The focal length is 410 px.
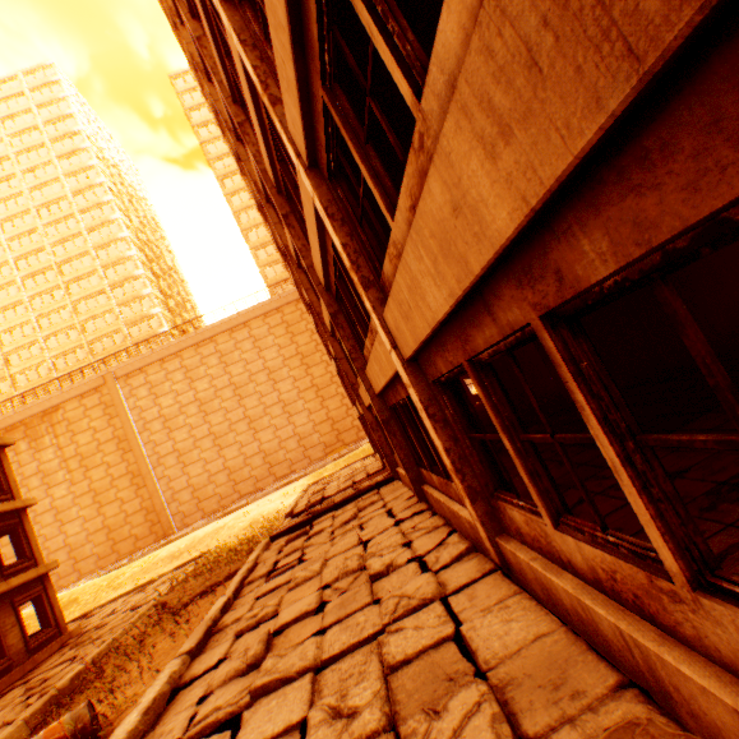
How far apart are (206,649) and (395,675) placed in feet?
16.1

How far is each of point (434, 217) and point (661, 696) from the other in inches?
132

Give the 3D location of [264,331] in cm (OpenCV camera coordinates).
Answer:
(-1176, -433, 4578)

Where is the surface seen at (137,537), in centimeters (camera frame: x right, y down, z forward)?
(-2364, 1712, 4176)

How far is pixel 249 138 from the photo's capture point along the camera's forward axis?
1108 cm

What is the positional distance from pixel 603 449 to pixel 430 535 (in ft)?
18.7

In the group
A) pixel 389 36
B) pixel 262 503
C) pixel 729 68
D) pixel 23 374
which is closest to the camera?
pixel 729 68

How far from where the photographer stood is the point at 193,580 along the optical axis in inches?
587

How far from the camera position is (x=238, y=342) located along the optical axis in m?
45.4

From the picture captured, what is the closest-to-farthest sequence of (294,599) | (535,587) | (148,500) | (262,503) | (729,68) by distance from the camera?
(729,68), (535,587), (294,599), (262,503), (148,500)

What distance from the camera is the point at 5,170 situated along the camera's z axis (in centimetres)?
5653

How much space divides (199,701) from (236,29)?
9.28 meters

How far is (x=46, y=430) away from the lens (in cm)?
4281

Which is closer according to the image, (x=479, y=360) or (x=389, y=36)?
(x=389, y=36)

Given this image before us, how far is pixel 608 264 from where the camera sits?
1621mm

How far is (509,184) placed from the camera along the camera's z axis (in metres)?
1.75

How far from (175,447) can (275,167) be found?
132ft

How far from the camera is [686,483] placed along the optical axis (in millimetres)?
4054

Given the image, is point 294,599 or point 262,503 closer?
point 294,599

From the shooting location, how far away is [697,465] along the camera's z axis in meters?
4.30

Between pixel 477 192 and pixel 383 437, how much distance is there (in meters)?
13.4

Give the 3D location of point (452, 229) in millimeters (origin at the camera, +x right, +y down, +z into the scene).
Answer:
(495, -838, 2423)

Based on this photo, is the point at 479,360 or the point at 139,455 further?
the point at 139,455
